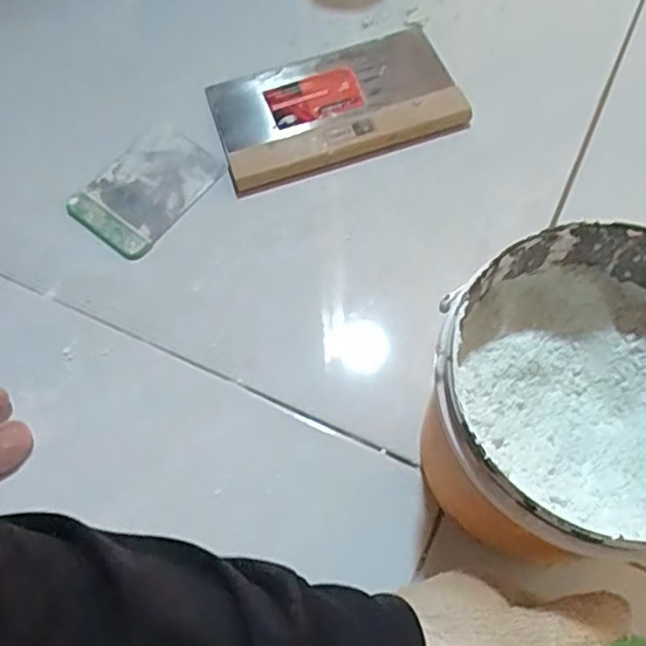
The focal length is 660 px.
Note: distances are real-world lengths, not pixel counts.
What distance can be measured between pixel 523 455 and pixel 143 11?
520 mm

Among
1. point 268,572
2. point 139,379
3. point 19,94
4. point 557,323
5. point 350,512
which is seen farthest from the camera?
point 19,94

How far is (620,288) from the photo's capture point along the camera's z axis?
1.180 ft

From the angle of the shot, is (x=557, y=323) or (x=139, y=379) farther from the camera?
(x=139, y=379)

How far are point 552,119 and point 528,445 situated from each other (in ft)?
0.994

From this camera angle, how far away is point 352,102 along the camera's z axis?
54.9 cm

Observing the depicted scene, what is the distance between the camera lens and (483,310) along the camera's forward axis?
13.82 inches

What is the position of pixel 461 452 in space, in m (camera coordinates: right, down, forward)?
(0.062, 0.058, 0.296)

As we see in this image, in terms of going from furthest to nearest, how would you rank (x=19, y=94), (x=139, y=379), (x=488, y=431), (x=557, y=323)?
1. (x=19, y=94)
2. (x=139, y=379)
3. (x=557, y=323)
4. (x=488, y=431)

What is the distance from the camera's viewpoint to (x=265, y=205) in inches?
20.61

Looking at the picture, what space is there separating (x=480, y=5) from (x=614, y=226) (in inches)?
14.00

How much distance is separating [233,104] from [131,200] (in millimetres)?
128

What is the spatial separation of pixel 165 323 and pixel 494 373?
252 mm

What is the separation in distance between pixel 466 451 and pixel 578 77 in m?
0.393

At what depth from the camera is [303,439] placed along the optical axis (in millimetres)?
451

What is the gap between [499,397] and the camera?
0.349m

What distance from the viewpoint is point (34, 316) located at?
0.499 meters

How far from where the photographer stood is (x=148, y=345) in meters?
0.489

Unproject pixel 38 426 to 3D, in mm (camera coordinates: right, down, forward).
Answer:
(-200, 73, 465)

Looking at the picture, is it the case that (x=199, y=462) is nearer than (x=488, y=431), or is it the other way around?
(x=488, y=431)

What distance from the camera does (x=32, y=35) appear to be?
63.7cm

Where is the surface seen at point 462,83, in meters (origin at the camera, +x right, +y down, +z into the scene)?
(0.114, -0.195, 0.540)
